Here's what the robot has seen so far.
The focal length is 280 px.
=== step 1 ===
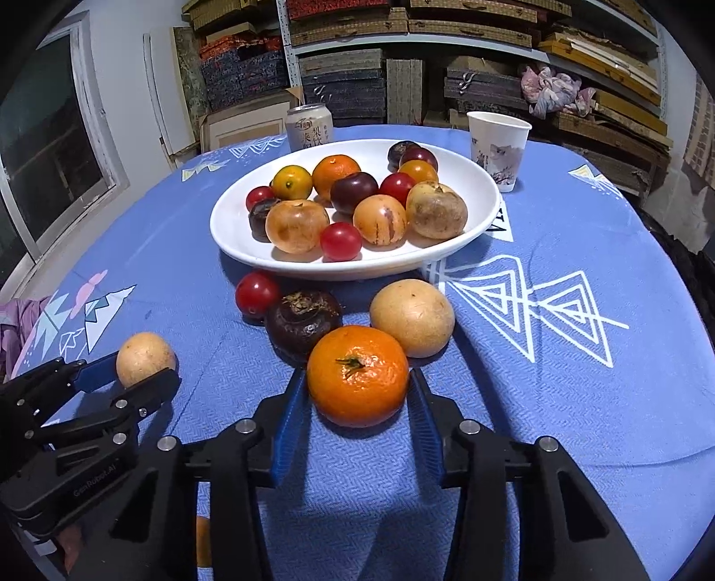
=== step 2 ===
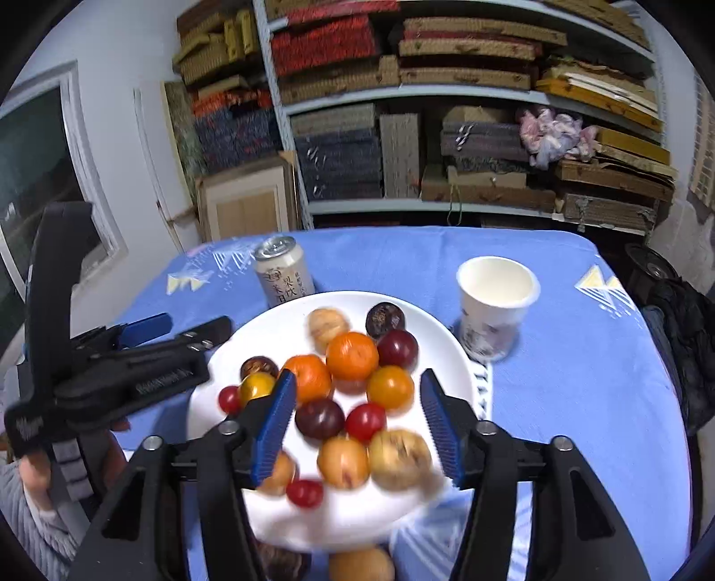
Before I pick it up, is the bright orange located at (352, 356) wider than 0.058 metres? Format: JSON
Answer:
{"answer": false}
